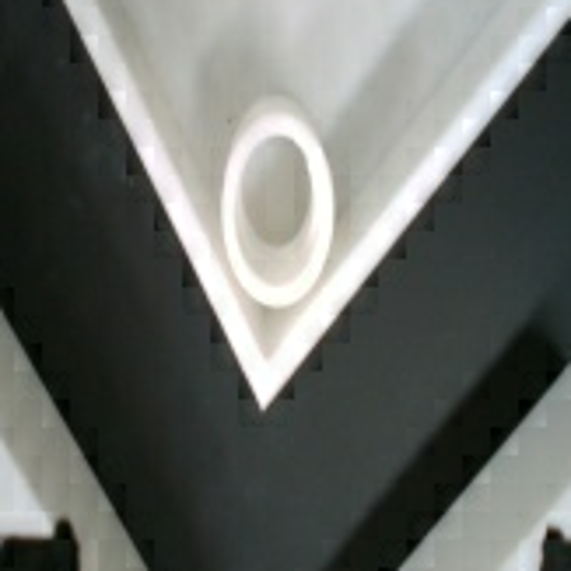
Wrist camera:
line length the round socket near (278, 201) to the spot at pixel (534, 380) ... 102 mm
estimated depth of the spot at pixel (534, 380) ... 206 mm
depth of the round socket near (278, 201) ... 187 mm
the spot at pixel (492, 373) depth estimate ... 205 mm
